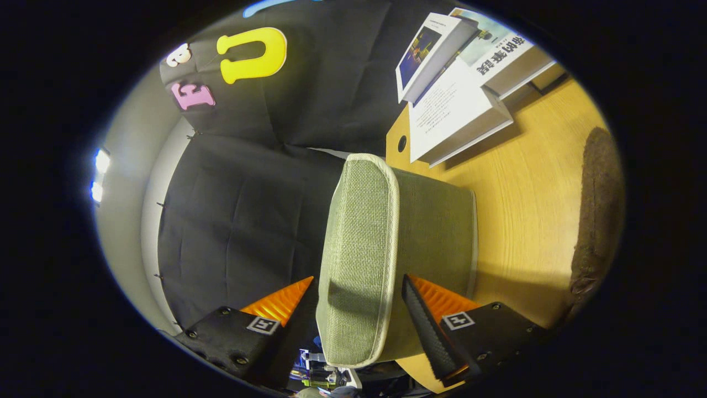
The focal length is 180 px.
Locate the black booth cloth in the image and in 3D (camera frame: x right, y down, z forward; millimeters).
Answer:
[243, 221], at (-633, 95, 847)

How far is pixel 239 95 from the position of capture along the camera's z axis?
537mm

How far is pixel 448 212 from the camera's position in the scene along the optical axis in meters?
0.201

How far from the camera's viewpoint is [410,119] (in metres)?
0.293

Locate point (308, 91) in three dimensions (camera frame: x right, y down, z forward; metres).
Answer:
(-0.195, -0.507, 0.546)

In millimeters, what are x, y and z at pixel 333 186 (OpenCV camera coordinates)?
(-138, -128, 987)

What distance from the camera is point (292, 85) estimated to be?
51.2 cm

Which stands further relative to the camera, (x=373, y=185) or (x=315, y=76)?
(x=315, y=76)

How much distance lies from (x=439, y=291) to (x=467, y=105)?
210 millimetres

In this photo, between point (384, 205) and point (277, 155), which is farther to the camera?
point (277, 155)

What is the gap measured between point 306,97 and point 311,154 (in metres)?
0.451

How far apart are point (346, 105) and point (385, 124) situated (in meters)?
0.191

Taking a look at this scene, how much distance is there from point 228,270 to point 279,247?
0.373m

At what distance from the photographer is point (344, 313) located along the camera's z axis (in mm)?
128

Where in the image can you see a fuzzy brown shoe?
(599, 221)

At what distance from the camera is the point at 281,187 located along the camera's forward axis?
932mm

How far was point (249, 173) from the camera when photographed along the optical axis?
0.916 m

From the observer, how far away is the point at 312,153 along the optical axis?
3.295 feet

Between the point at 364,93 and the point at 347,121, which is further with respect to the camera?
the point at 347,121

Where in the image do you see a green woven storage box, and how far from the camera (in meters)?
(436, 232), 0.188 meters

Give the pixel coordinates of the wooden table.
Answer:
[530,193]
